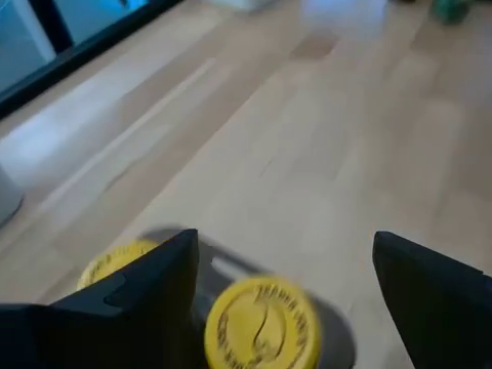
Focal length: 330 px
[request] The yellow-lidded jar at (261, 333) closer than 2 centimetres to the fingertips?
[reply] No.
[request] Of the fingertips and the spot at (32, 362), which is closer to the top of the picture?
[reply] The fingertips.
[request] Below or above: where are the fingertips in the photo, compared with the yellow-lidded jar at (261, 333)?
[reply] Above.
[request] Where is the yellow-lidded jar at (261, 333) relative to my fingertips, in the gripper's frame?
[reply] 0.4 centimetres left; 5.2 centimetres down; 1.6 centimetres forward.
